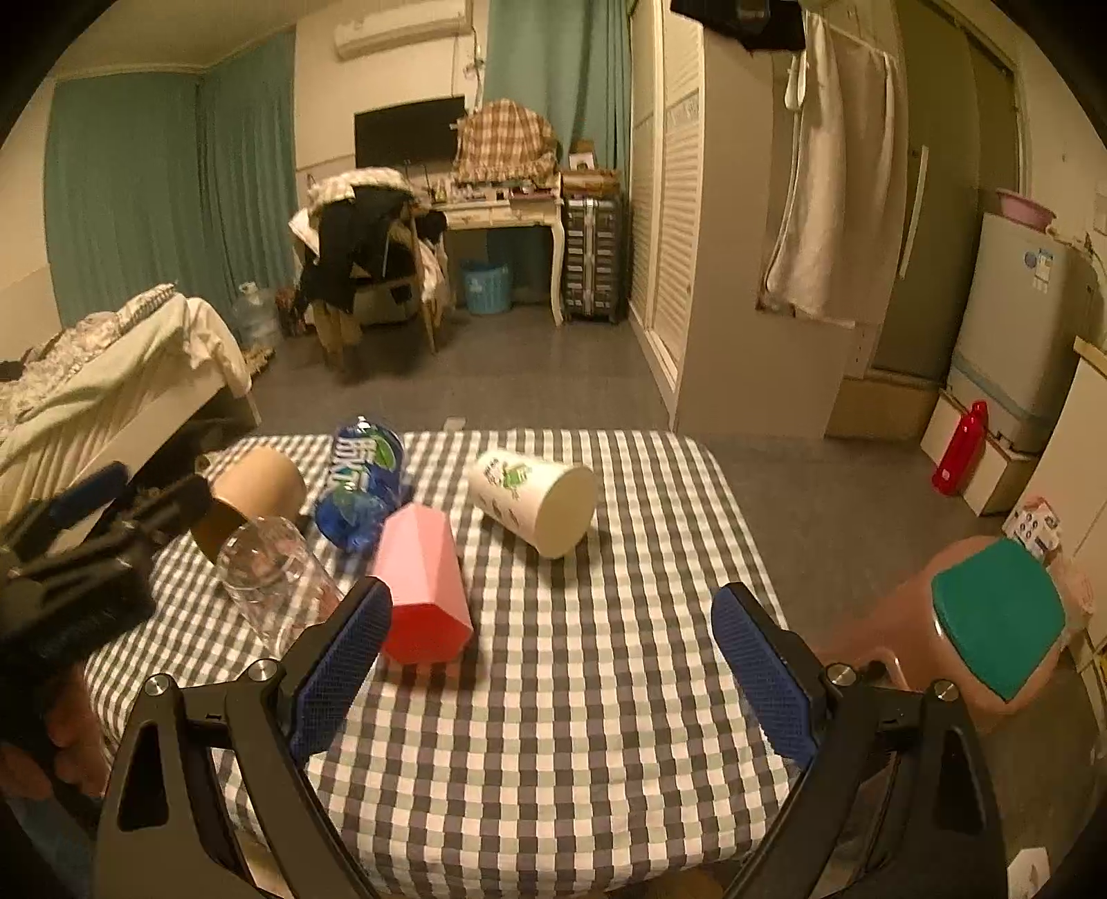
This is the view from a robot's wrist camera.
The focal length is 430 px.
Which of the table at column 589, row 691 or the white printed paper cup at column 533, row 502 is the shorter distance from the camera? The table.
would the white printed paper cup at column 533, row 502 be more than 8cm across No.
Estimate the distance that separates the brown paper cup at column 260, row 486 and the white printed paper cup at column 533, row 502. About 21.5cm.
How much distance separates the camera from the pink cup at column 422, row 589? About 21.9cm.
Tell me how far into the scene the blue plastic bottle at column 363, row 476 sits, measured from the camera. About 29.3cm.
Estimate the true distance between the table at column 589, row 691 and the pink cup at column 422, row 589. About 11.6cm.
